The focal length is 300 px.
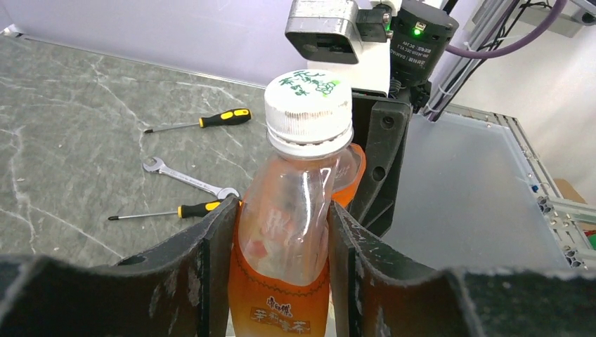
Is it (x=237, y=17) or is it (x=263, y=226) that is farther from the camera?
(x=237, y=17)

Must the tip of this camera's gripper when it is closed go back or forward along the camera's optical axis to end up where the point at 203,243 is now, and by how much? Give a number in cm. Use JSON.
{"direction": "back", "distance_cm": 5.8}

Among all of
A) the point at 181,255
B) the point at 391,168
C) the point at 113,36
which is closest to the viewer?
the point at 181,255

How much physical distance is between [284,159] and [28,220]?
0.472 meters

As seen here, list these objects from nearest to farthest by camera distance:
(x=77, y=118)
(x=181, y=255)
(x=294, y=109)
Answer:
1. (x=181, y=255)
2. (x=294, y=109)
3. (x=77, y=118)

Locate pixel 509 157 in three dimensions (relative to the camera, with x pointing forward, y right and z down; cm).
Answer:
(74.0, 52.2, -3.2)

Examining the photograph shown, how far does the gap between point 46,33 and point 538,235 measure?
1.155 meters

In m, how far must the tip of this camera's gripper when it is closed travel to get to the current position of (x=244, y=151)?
0.443

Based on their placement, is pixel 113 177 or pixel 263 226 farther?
pixel 113 177

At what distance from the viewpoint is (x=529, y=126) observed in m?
1.026

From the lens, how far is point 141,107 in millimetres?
596

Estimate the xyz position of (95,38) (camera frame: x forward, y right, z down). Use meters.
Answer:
(0.694, -0.466, -0.306)

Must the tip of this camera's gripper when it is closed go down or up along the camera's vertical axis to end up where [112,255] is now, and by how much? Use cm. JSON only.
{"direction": "down", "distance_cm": 10.1}

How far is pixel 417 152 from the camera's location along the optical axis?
0.677m

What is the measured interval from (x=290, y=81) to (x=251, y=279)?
92 millimetres

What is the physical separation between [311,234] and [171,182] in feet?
1.407

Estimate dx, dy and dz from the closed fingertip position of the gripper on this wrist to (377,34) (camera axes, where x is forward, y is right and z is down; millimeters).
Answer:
(30, 54, -98)

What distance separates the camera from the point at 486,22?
0.592 m

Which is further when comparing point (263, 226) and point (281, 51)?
point (281, 51)

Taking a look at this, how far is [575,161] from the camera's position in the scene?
1.173 m

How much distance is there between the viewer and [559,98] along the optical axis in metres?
0.939

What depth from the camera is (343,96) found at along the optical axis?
13.4 cm

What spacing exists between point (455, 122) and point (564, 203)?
0.963 ft

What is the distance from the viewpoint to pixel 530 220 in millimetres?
619

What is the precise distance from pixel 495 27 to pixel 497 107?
45.3cm

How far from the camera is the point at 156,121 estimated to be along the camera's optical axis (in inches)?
22.82

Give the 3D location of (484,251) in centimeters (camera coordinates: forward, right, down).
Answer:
(54.6, 34.1, 14.8)
